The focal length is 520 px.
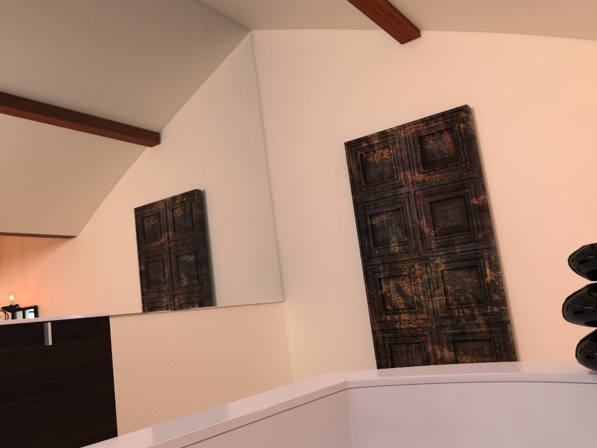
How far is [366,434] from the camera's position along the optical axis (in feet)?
3.22

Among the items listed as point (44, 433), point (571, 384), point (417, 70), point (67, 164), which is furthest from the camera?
point (417, 70)

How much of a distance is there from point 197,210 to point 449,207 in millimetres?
1184

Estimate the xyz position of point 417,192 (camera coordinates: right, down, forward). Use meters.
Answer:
(0.56, -0.24, 2.43)

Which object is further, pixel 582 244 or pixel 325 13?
pixel 325 13

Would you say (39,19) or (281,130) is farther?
(281,130)

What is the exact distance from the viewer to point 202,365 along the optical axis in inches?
93.8

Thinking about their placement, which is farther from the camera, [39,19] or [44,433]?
[39,19]

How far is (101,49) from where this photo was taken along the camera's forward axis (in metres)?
2.26

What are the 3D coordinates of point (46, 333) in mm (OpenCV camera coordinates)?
(-703, 249, 1441)

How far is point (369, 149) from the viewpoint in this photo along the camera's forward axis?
102 inches

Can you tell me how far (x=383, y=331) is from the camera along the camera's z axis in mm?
2506

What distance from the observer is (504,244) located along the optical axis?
2.23m

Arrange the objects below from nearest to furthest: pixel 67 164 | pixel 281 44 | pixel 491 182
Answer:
1. pixel 67 164
2. pixel 491 182
3. pixel 281 44

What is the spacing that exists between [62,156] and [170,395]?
3.52 ft

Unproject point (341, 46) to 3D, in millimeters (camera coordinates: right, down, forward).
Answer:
(237, -1080, 2816)

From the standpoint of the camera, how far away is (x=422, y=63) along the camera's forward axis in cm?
252

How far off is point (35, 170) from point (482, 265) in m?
1.83

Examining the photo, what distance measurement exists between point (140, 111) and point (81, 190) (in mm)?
533

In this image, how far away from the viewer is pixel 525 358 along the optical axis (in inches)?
85.6

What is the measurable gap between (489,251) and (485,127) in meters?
0.56

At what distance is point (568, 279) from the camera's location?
2084 millimetres

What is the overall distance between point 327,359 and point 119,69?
1.75 meters
